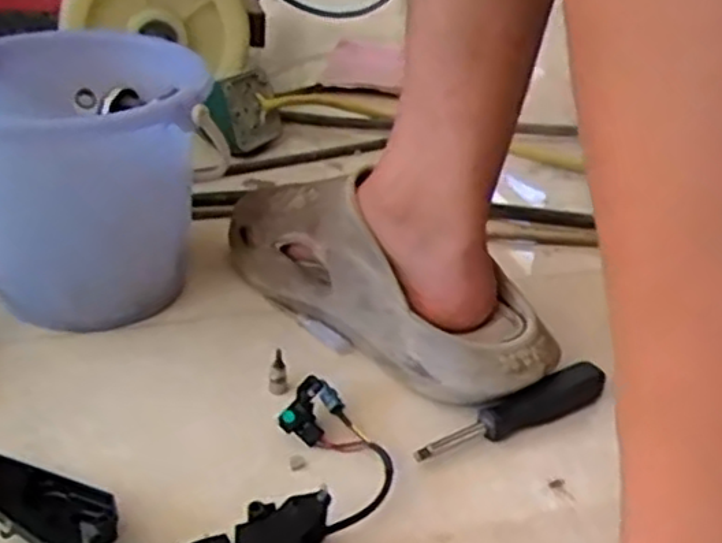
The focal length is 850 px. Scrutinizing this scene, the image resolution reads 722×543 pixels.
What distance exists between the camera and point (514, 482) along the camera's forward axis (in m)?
0.506

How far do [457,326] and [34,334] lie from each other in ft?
0.983

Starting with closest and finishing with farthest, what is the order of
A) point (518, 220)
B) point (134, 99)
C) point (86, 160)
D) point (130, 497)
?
point (130, 497) → point (86, 160) → point (134, 99) → point (518, 220)

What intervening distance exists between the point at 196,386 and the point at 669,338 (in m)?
0.408

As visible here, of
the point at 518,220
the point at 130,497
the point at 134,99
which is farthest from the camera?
the point at 518,220

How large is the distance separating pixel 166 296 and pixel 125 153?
0.129 meters

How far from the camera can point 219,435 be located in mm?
529

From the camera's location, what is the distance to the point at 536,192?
865 millimetres

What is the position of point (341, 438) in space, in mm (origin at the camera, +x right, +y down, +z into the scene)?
(-12, 103, 520)

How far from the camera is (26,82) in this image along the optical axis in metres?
0.616

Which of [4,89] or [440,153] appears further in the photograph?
[4,89]

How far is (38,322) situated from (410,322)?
27.4 centimetres

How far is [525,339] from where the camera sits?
0.553 m

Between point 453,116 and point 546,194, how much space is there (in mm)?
379

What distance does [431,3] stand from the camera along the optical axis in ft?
1.561

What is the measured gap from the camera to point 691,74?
0.185m

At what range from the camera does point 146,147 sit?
541 millimetres

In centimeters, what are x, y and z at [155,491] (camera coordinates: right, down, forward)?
(-11.8, 12.7, 47.9)

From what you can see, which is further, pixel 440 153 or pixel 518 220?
pixel 518 220

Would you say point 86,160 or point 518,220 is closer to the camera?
point 86,160

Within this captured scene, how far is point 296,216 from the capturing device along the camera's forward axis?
62.1cm

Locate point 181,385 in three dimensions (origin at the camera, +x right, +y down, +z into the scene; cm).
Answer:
(-12.1, 7.6, 56.3)

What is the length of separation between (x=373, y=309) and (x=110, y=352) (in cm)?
18.9
